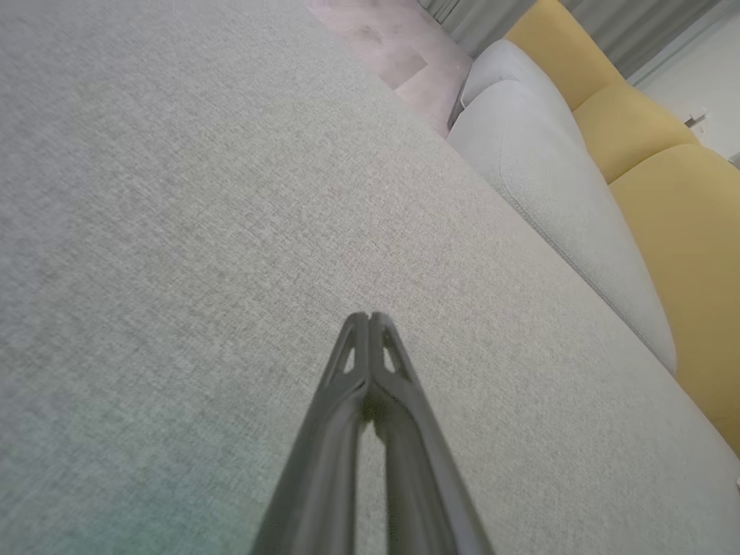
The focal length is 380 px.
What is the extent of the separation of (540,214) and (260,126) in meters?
0.529

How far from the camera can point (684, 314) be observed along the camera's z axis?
841 mm

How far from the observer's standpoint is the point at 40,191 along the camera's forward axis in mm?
120

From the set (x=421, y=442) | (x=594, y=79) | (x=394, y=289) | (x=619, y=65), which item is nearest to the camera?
(x=421, y=442)

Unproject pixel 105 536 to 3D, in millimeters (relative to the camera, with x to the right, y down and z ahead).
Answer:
(-69, 67, 91)

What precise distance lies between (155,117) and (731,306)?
3.468 ft

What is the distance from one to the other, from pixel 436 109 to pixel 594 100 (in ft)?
3.894

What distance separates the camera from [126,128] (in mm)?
150

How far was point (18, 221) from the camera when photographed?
0.112m

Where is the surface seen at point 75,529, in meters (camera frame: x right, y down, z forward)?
(-0.075, 0.064, 0.089)

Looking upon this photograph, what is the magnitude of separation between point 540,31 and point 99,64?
113.54 inches

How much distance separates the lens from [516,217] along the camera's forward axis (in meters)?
0.389

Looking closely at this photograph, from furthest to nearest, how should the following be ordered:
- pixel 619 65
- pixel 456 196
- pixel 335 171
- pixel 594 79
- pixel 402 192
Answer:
pixel 619 65
pixel 594 79
pixel 456 196
pixel 402 192
pixel 335 171

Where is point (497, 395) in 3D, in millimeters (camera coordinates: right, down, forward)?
(68, 63, 199)

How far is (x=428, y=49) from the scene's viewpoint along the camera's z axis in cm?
232.5

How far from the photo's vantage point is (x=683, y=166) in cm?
123.2

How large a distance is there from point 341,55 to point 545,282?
0.881 feet

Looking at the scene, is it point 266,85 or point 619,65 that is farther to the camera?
point 619,65

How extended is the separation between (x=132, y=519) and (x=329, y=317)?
0.093 m

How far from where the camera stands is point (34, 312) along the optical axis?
0.104 m

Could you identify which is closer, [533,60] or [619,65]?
[533,60]

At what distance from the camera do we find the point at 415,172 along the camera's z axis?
281 mm

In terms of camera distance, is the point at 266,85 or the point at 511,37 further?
the point at 511,37
